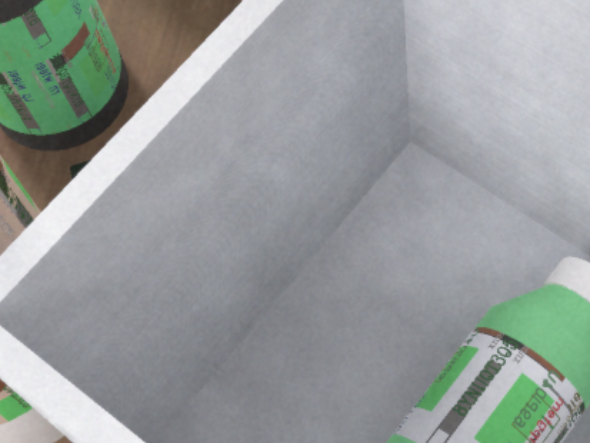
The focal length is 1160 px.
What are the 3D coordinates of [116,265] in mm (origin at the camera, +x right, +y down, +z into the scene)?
(-54, 13, 354)

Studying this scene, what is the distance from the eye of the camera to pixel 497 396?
15.91 inches

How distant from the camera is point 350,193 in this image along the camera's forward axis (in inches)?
19.12

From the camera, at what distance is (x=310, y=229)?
471 mm

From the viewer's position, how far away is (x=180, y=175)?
355 mm

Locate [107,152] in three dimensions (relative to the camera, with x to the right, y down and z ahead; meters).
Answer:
(-0.053, -0.019, 0.330)

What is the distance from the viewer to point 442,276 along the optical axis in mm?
481

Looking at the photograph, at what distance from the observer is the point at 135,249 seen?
1.176 feet

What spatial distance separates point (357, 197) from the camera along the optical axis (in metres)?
0.50

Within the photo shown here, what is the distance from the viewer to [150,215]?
1.162ft

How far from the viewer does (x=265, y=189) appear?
412 millimetres

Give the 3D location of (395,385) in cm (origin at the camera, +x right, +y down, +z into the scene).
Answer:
(4.0, 6.6, 46.3)
